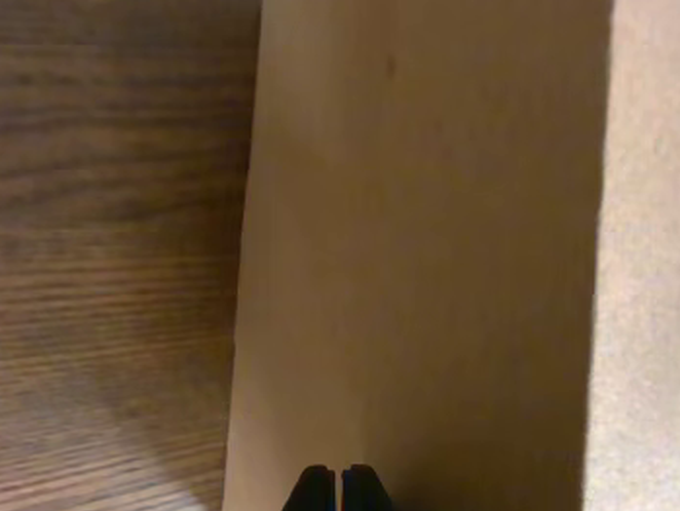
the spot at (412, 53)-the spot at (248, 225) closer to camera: the spot at (412, 53)
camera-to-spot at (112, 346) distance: 6 inches
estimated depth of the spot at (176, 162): 6 inches
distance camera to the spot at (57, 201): 5 inches
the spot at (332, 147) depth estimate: 5 inches
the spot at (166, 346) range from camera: 6 inches
